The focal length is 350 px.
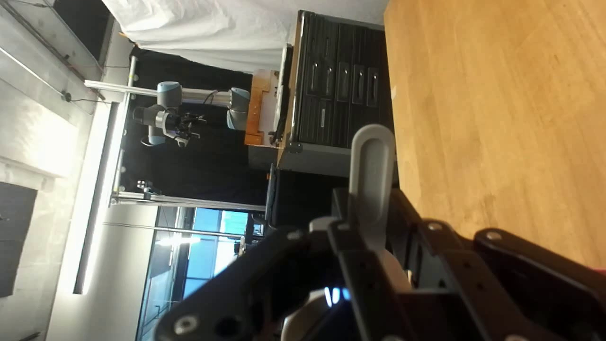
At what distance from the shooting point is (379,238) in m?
0.165

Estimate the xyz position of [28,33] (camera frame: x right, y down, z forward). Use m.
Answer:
(-2.636, -1.327, 3.319)

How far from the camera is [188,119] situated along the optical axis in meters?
1.557

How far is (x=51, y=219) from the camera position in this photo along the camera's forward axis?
393.4 centimetres

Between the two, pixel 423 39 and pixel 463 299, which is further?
pixel 423 39

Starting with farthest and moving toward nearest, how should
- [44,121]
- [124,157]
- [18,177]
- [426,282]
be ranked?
[44,121], [18,177], [124,157], [426,282]

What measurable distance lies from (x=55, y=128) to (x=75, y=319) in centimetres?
228.0

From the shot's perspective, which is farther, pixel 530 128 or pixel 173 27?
pixel 173 27

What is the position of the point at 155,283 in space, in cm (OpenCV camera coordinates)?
(-200.9, 150.0, 468.5)

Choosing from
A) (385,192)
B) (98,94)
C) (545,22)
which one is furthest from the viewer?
(98,94)

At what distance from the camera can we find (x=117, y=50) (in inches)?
167.18

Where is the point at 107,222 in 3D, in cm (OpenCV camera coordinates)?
(-246.5, 62.3, 435.3)

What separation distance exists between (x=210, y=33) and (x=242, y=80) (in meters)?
0.523

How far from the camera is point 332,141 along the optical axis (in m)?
1.593

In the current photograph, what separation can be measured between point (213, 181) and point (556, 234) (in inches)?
98.09

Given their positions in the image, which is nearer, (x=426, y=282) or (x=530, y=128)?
(x=426, y=282)

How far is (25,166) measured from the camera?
3.444 metres

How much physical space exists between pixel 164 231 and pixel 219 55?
2.886 metres

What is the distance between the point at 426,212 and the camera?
512 millimetres

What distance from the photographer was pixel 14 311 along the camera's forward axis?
3.564m

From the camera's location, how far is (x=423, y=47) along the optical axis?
0.588 m

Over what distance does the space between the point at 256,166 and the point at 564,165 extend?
2.257m

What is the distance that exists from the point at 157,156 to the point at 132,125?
0.976ft
